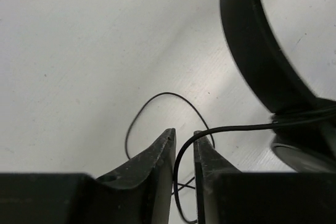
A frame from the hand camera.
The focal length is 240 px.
(1) Does the earcups @ (334,152) lie on the left-hand or right-hand side of the gripper?
1: right
2: left
Solution: 1
